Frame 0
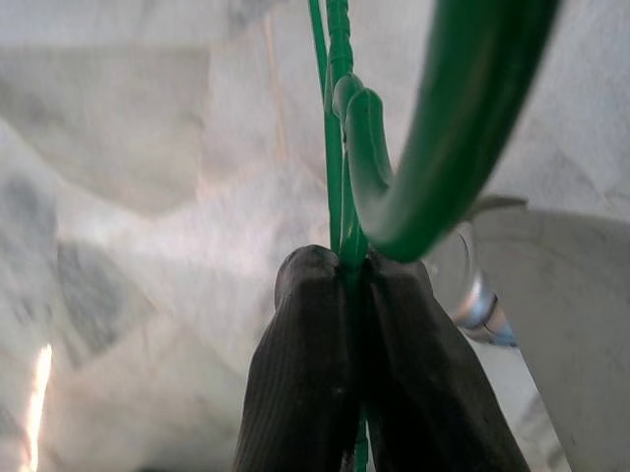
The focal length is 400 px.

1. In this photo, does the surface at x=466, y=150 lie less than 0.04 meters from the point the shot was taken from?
no
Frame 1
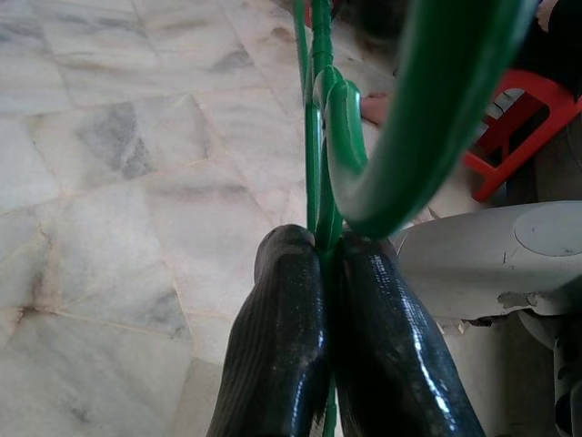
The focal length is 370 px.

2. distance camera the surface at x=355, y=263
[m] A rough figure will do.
Close to 0.07 meters.
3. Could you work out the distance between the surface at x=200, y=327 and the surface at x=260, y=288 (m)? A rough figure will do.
Around 0.77 meters.
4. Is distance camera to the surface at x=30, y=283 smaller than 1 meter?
yes
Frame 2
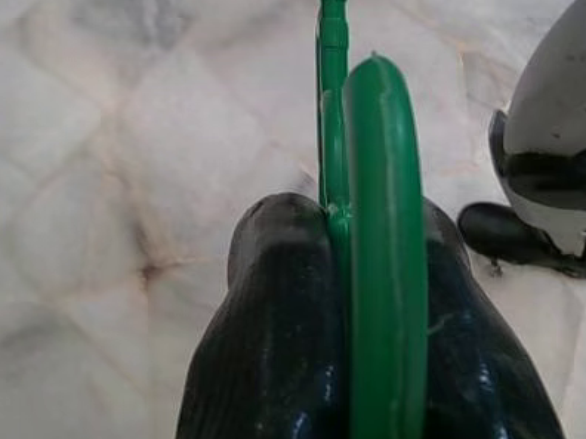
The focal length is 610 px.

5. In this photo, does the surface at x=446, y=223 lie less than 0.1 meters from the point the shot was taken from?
yes
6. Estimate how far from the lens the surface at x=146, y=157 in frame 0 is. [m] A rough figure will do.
Its depth is about 0.63 meters.
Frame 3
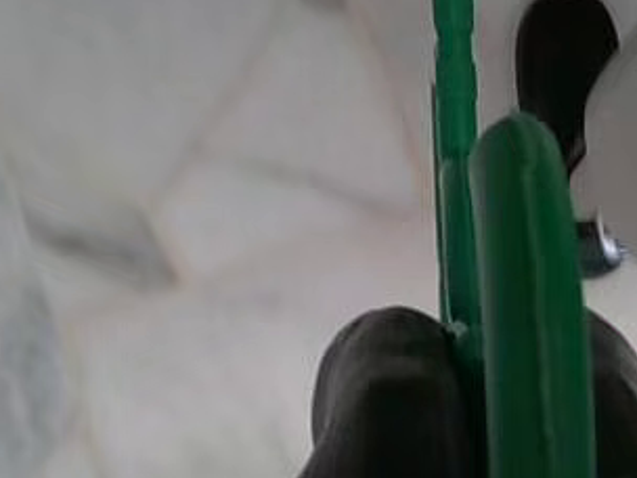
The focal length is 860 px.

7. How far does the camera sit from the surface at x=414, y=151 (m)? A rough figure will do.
I'd say 0.59 meters.
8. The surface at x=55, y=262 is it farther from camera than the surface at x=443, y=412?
yes
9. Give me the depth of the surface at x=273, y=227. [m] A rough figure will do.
I'd estimate 0.62 meters.
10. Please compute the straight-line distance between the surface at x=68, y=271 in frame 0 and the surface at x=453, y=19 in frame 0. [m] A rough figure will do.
That's roughly 0.74 meters.
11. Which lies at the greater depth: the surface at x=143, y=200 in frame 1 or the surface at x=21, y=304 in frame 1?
It's the surface at x=143, y=200 in frame 1.
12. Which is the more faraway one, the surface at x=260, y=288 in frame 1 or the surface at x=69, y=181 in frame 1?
The farther one is the surface at x=69, y=181 in frame 1.
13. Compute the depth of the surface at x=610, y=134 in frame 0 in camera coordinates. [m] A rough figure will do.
The depth is 0.62 meters.
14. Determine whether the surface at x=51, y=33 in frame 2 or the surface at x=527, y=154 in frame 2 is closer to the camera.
The surface at x=527, y=154 in frame 2 is closer to the camera.
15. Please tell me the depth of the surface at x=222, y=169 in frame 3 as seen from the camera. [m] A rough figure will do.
The depth is 0.62 meters.
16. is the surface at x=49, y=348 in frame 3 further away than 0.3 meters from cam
yes
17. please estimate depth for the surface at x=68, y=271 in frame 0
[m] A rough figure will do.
Close to 0.66 meters.
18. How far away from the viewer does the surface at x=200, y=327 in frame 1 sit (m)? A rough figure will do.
Estimated at 0.78 meters.
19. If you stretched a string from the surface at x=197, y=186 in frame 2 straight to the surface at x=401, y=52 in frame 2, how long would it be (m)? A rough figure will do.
Best guess: 0.36 meters.
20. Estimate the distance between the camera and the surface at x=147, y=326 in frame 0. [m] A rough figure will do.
It's about 0.68 meters away.
